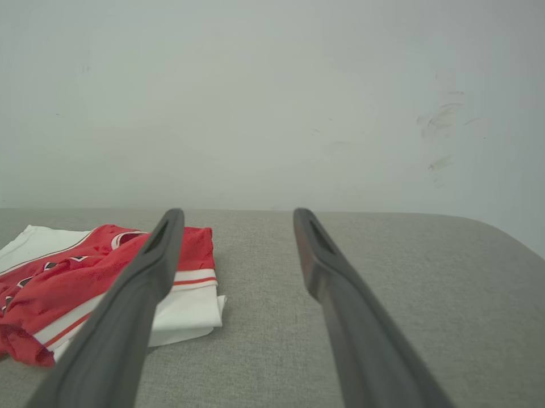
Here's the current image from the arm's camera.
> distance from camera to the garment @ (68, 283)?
203 mm
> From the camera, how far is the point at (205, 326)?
221 mm
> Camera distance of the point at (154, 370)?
207 mm
